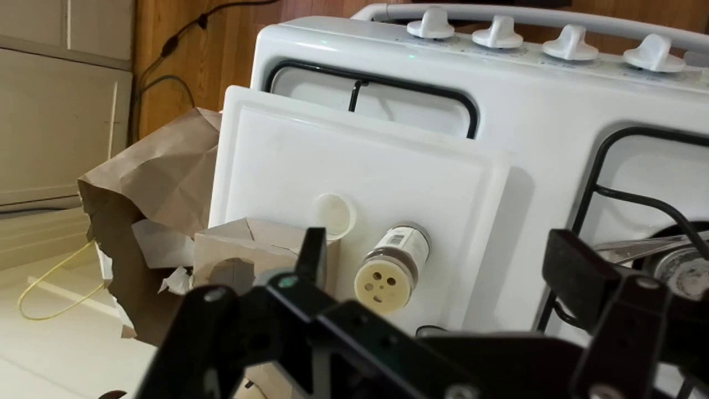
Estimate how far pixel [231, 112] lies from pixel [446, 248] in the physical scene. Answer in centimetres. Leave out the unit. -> 25.3
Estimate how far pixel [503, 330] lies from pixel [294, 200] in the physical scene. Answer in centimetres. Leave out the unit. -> 24.3
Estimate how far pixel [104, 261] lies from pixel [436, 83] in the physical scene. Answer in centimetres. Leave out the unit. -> 56.1
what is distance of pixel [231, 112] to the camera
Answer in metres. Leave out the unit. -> 0.416
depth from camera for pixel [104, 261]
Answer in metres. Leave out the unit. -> 0.628
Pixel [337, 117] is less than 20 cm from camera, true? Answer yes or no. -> no
